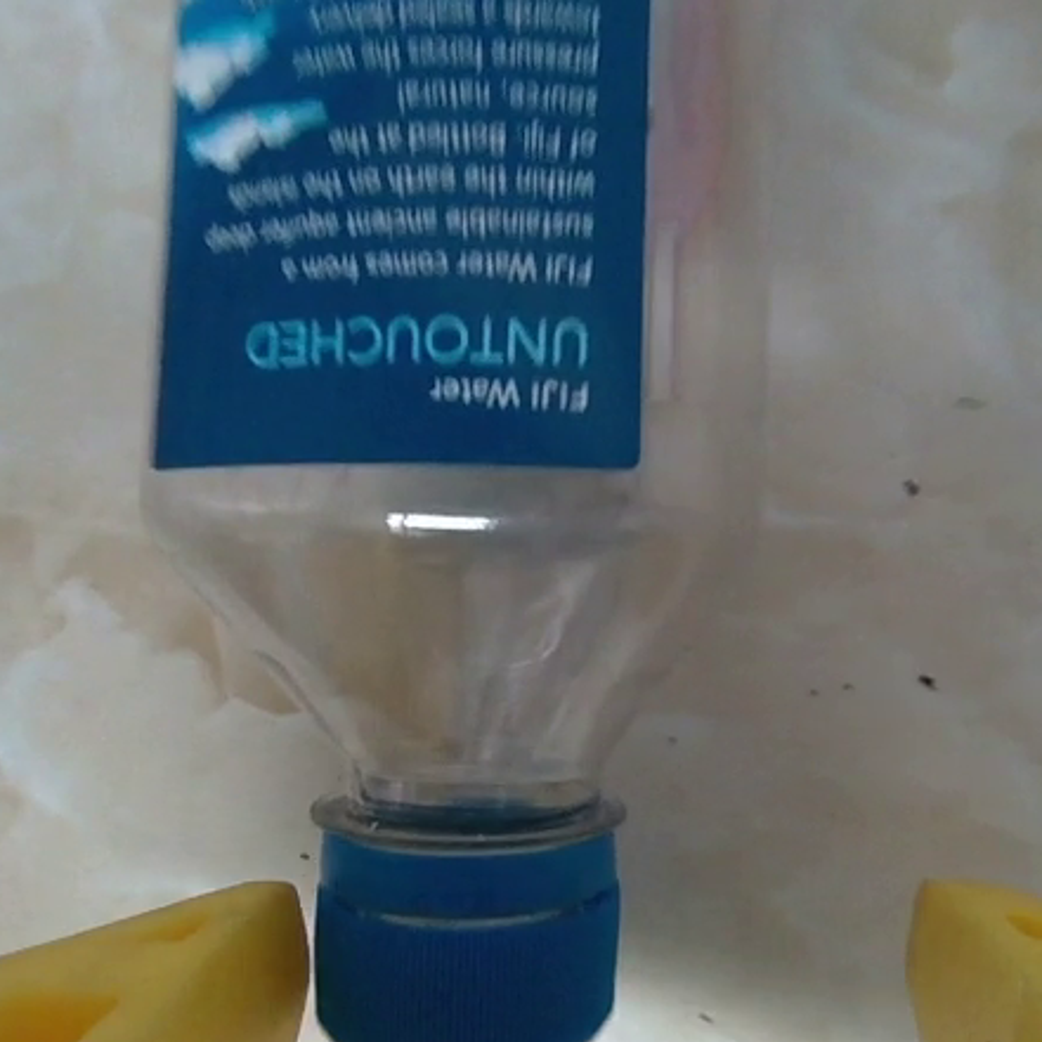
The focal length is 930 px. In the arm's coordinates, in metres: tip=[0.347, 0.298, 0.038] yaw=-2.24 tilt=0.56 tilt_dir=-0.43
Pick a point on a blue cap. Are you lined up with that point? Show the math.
Blue cap: pixel (464, 962)
Where the gripper would land: (609, 928)
Error right in the picture ≈ -0.011 m
Error up in the picture ≈ 0.001 m
Picture right, in the arm's axes = (cos(yaw), sin(yaw)) = (cos(-2.24), sin(-2.24)) = (-0.620, -0.784)
Picture up, in the arm's axes = (-sin(yaw), cos(yaw)) = (0.784, -0.620)
Move = error right × picture right + error up × picture up = -0.011 × (-0.620, -0.784) + 0.001 × (0.784, -0.620) = (0.008, 0.008) m
Target = tip + move = (0.347, 0.298) + (0.008, 0.008) = (0.355, 0.306) m
Length of the move = √(0.008² + 0.008²) = 0.011 m
Lined up (within 0.02 m)? 0.011 < 0.02, so yes
